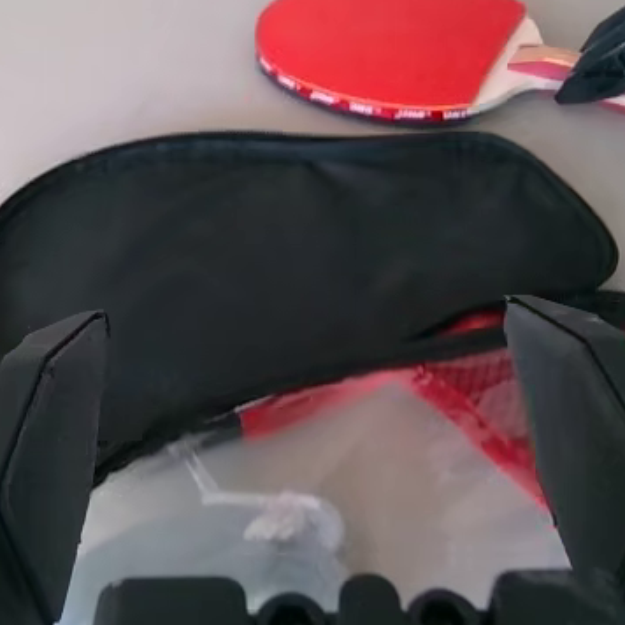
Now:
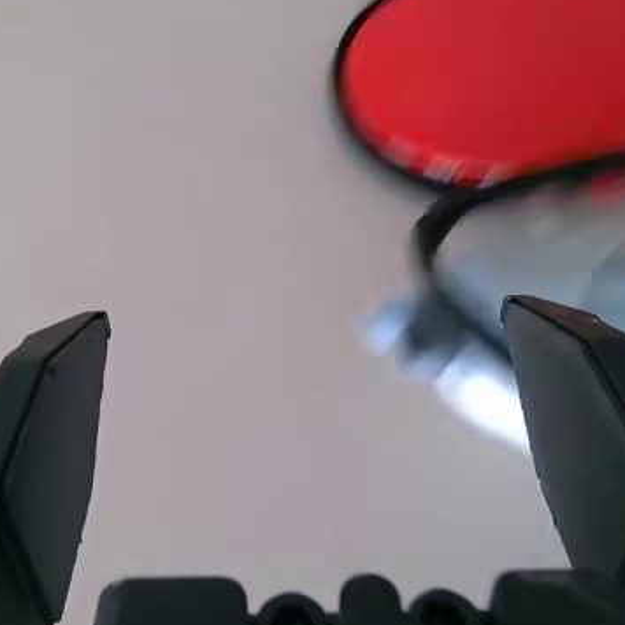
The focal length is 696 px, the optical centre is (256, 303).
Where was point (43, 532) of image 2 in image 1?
on the gripper
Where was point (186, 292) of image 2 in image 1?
out of view
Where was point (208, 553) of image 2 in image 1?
out of view
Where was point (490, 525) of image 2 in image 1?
out of view
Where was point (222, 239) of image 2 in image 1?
out of view
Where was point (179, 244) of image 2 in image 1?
out of view
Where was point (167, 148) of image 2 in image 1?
out of view
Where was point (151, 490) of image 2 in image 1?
out of view
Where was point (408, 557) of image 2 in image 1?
out of view
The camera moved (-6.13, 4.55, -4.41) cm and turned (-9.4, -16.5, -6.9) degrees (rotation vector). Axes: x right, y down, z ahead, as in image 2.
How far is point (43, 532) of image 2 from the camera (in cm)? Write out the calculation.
Match in image 1: it moves with the camera, so can't triangulate
Depth by eye: about 8.8 cm
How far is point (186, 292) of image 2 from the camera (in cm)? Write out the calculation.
Match in image 1: out of view, so can't triangulate
Depth by eye: about 31.7 cm
